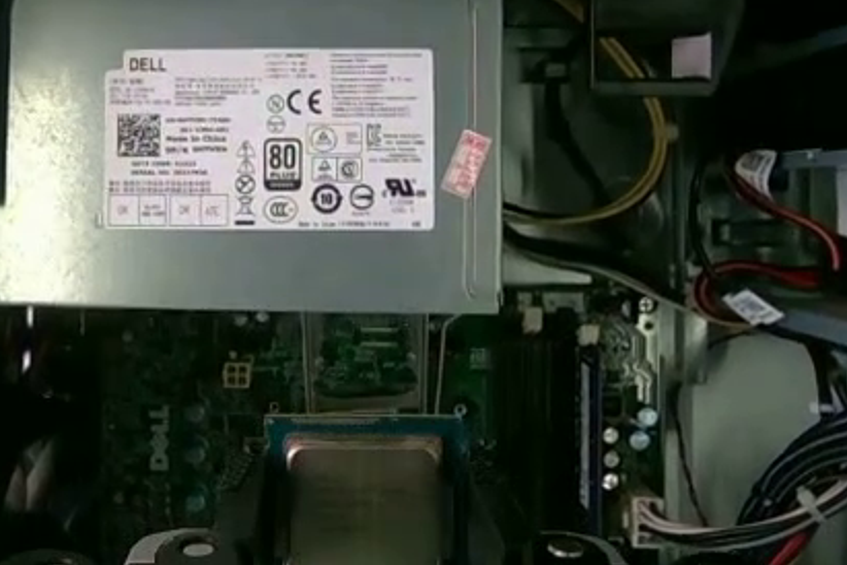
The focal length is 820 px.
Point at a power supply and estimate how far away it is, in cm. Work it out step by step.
Location: (260, 143)
Edges: (9, 137), (473, 144)
Apparent size = √((473 - 9)² + (144 - 137)²) = 464 px
Real size ≈ 11.0 cm
Depth = focal length × real size / apparent size = 820 × 11.0 / 464 = 19.4 cm
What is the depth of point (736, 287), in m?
0.260
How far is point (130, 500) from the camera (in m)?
0.329
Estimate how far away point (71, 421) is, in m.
0.266
